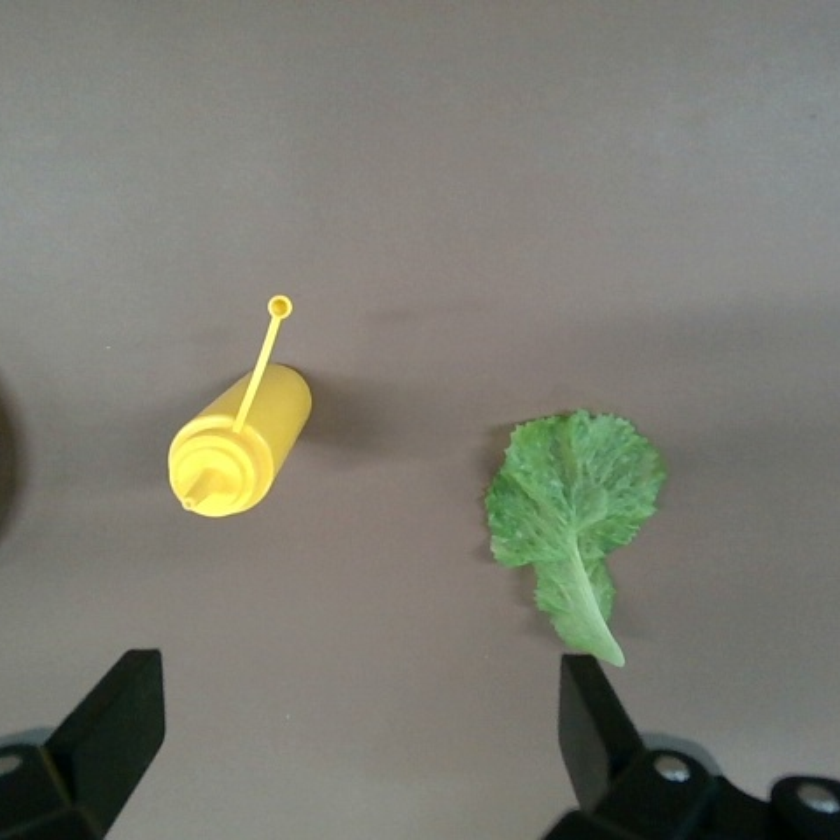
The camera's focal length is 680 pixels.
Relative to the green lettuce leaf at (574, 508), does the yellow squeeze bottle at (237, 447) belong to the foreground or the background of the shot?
The foreground

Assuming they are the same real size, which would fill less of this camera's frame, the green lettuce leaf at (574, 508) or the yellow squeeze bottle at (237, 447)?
The green lettuce leaf

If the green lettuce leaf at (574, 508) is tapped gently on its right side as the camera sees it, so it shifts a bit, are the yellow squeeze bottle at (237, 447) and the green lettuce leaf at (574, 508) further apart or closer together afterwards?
Closer together

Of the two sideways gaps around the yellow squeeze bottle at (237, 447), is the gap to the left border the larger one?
No

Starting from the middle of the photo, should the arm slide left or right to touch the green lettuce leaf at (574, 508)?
Right

